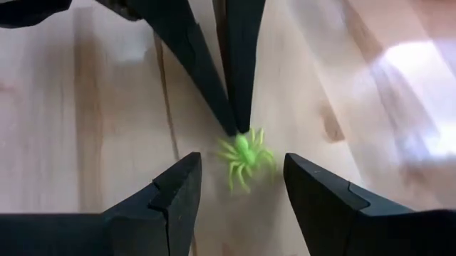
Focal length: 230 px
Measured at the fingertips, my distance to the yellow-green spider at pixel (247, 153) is 1 centimeter.
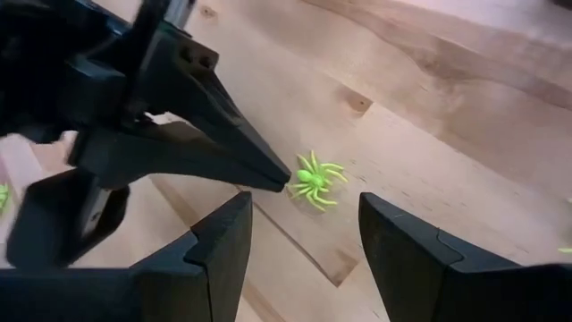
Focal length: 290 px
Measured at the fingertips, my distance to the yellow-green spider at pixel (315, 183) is 5 centimeters.
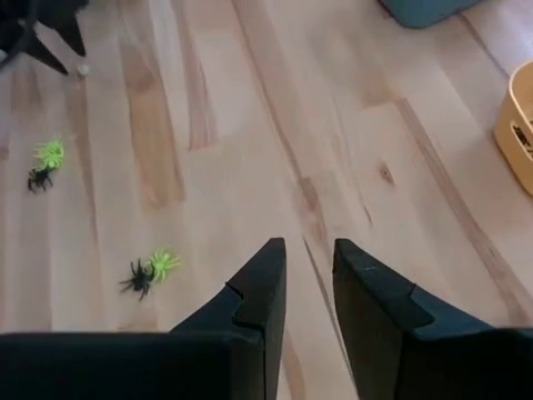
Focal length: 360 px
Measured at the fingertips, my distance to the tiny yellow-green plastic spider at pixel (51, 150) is 36 centimeters.
